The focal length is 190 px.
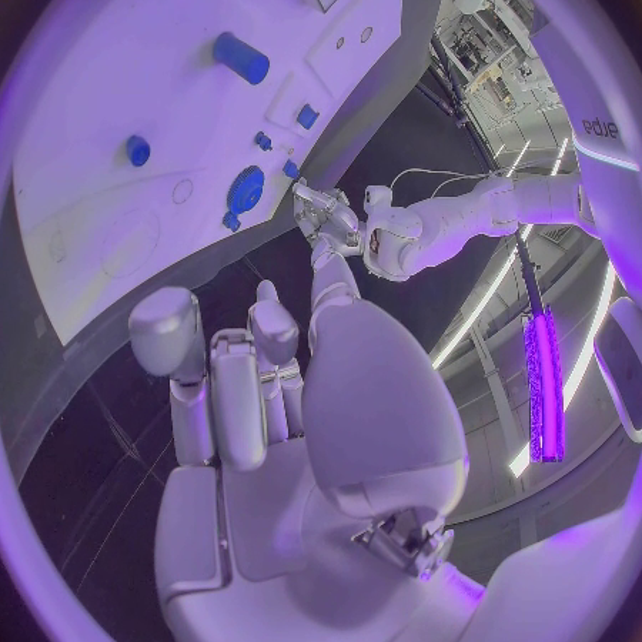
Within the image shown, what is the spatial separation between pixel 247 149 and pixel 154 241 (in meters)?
0.13

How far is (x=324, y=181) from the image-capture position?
0.54 metres

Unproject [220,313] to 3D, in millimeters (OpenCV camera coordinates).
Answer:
(-428, -27, 754)

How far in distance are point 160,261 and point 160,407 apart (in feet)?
1.93

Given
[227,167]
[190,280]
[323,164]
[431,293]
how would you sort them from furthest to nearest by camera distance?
[431,293], [323,164], [190,280], [227,167]

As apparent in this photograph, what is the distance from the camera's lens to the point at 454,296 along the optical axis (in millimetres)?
1129

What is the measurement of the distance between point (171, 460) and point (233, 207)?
0.69m

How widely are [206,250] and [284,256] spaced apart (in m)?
0.71

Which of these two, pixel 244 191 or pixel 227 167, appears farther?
pixel 244 191

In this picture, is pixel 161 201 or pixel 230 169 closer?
pixel 161 201

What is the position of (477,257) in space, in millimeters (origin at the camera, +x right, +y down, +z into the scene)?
(1112, -364, 1074)

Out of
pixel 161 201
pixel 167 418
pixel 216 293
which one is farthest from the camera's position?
pixel 216 293

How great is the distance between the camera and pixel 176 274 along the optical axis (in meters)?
0.22

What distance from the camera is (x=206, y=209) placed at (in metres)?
0.19

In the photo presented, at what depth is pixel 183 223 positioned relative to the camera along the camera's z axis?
0.17 metres

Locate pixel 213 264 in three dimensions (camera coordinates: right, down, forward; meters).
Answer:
(-0.194, -0.082, 0.310)

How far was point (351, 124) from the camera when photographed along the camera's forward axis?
35.4 centimetres

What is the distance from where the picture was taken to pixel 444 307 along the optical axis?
1143 mm

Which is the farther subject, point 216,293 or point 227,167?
point 216,293

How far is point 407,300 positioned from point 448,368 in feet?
7.40

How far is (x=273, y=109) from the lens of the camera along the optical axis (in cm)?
15.3

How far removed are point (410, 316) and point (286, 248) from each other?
817 mm

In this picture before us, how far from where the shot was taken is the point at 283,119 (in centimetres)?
17.5
